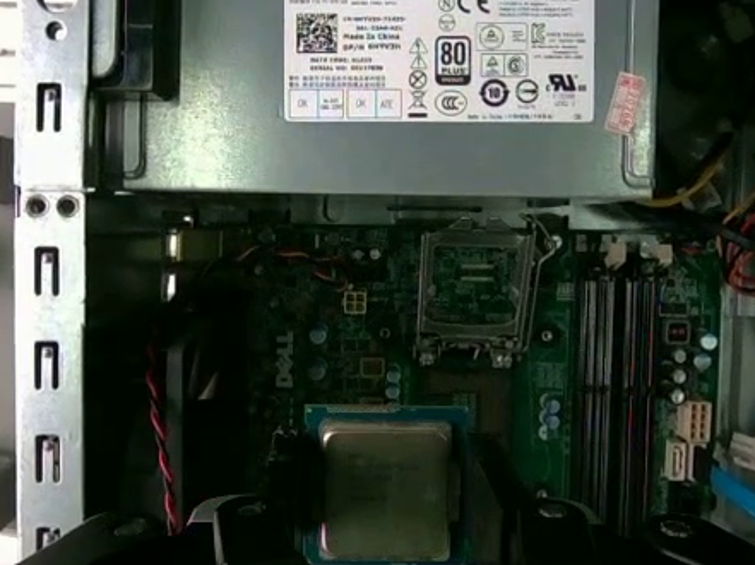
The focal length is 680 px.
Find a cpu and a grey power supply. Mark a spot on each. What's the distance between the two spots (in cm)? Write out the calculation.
Cpu: at (387, 483), depth ≈ 15.9 cm
Grey power supply: at (401, 12), depth ≈ 17.0 cm
Offset across the image ≈ 11.4 cm
Depth offset = 17.0 - 15.9 = 1.1 cm
Total distance = √(offset across the image² + depth offset²) = √(11.4² + 1.1²) = 11.5 cm
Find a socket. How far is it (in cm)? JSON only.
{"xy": [476, 286], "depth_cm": 31.4}
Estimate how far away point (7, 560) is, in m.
0.337
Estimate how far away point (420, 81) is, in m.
0.171
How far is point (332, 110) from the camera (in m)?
0.171
